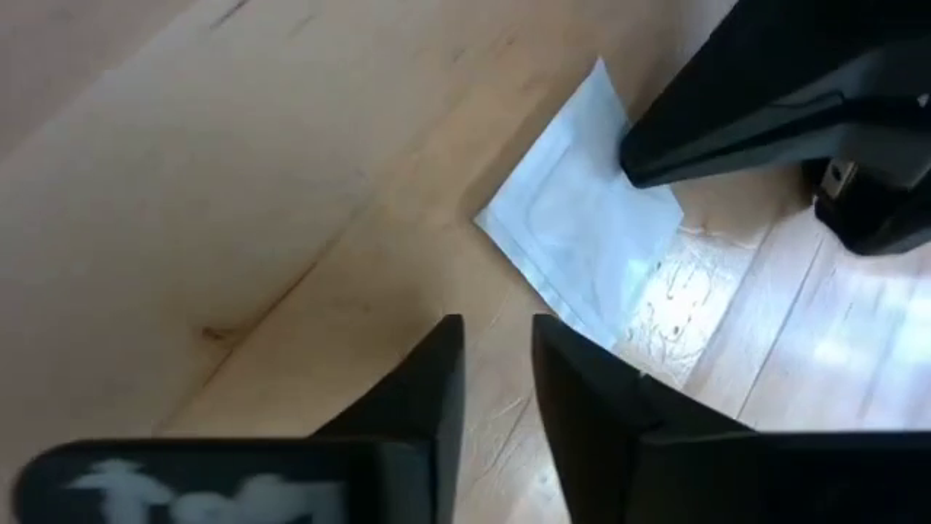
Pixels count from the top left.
Is 0.07 m more than the distance from the fingertips to the packet located at 582,235? Return a boolean.
True
